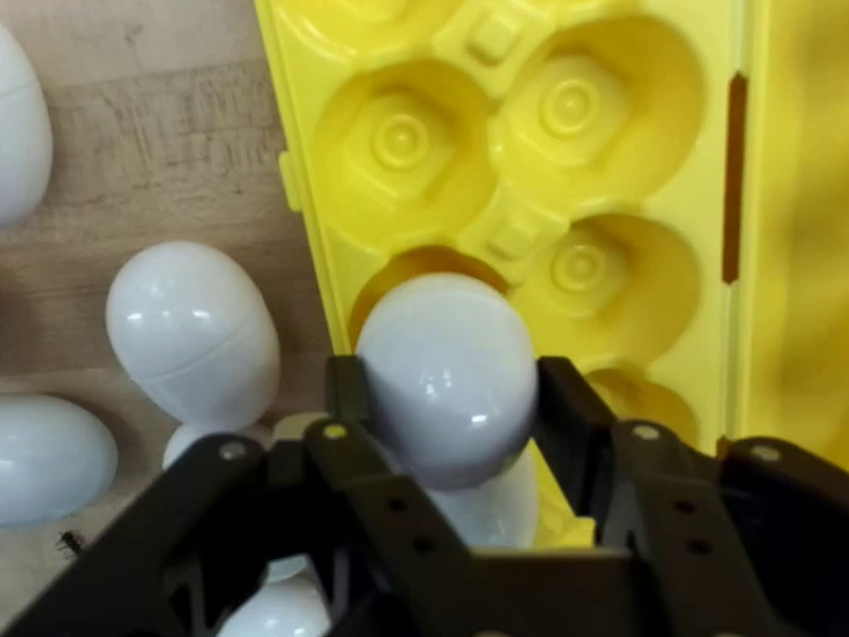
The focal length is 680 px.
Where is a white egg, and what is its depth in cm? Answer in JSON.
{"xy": [448, 343], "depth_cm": 15.4}
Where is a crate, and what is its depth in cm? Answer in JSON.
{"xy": [508, 162], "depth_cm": 17.2}
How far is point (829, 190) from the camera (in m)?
0.185
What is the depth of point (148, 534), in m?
0.097
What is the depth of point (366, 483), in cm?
10.2
